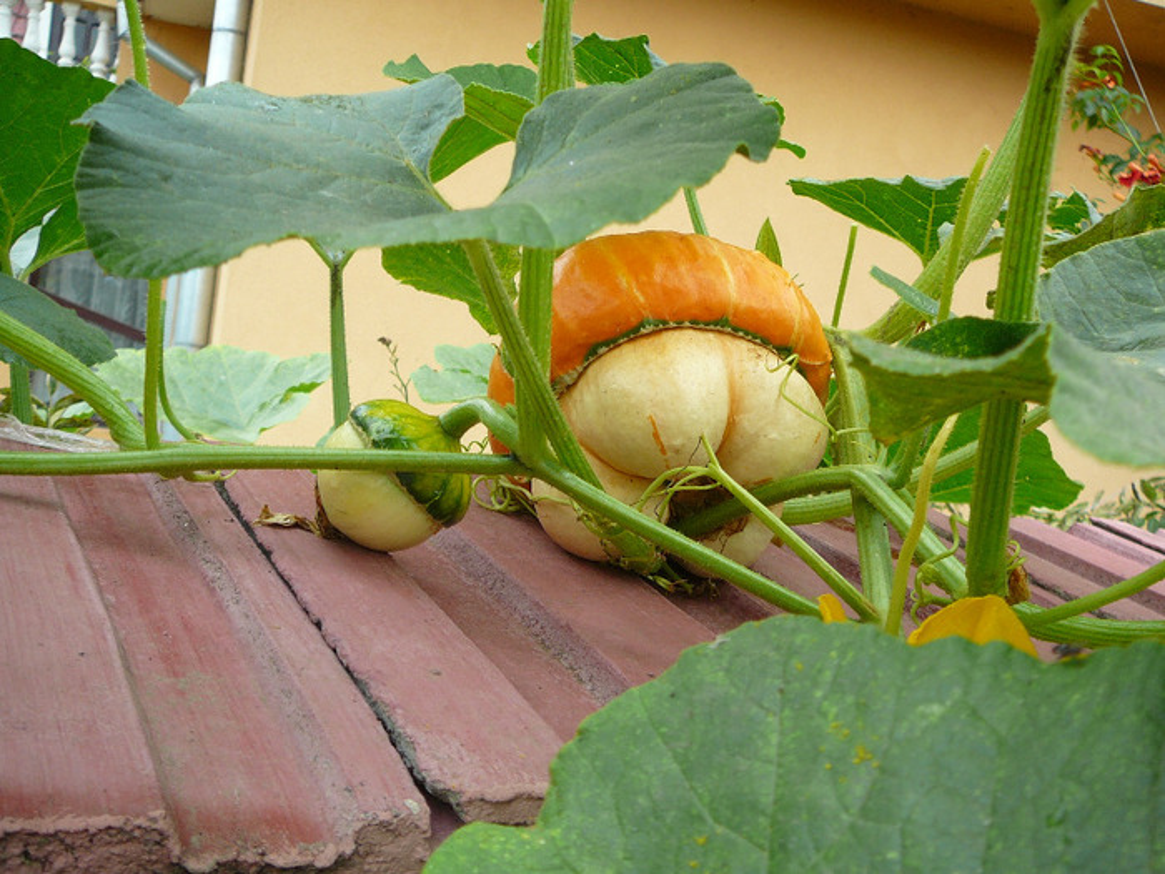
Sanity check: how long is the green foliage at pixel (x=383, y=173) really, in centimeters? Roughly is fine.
29 cm.
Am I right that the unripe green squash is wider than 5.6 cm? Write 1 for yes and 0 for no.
1
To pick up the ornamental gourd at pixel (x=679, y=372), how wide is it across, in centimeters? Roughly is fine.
20 cm.
